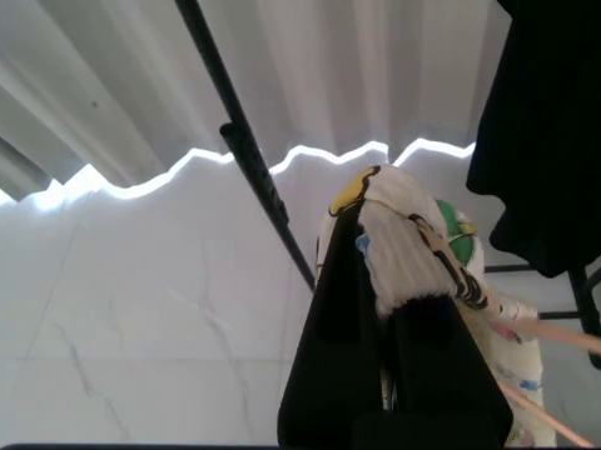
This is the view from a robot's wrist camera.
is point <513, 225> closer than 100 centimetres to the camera yes
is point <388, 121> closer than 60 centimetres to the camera no
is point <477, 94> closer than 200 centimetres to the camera yes
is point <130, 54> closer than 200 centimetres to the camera yes
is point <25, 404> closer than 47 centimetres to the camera no
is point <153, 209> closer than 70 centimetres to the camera no
